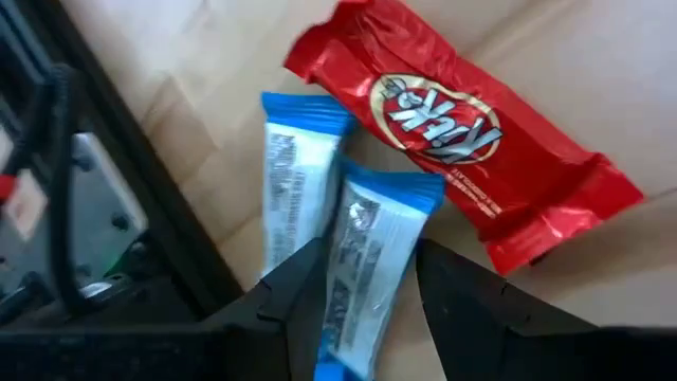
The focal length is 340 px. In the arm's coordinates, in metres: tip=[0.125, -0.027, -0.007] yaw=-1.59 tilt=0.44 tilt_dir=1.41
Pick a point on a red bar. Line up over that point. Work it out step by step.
Red bar: pixel (450, 116)
Spot straight below the gripper: (373, 253)
Gap right in the image ≈ 0.021 m
Gap up in the image ≈ 0.043 m
Image right, in the arm's axes = (cos(yaw), sin(yaw)) = (cos(-1.59), sin(-1.59)) = (-0.019, -1.000)
Image up, in the arm's axes = (-sin(yaw), cos(yaw)) = (1.000, -0.019)
Move = gap right × image right + gap up × image up = 0.021 × (-0.019, -1.000) + 0.043 × (1.000, -0.019) = (0.043, -0.022) m
Goal = tip + move = (0.125, -0.027) + (0.043, -0.022) = (0.168, -0.049) m
Distance to move = √(0.043² + (-0.022)²) = 0.048 m
Lined up before moving (within 0.02 m)? 0.048 ≥ 0.02, so no
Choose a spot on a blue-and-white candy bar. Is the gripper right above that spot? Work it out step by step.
Blue-and-white candy bar: pixel (372, 238)
Spot straight below the gripper: (373, 253)
Gap right in the image ≈ 0.002 m
Gap up in the image ≈ 0.008 m
Image right, in the arm's axes = (cos(yaw), sin(yaw)) = (cos(-1.59), sin(-1.59)) = (-0.019, -1.000)
Image up, in the arm's axes = (-sin(yaw), cos(yaw)) = (1.000, -0.019)
Move = gap right × image right + gap up × image up = 0.002 × (-0.019, -1.000) + 0.008 × (1.000, -0.019) = (0.008, -0.002) m
Goal = tip + move = (0.125, -0.027) + (0.008, -0.002) = (0.133, -0.029) m
Distance to move = √(0.008² + (-0.002)²) = 0.008 m
Lined up (within 0.02 m)? 0.008 < 0.02, so yes
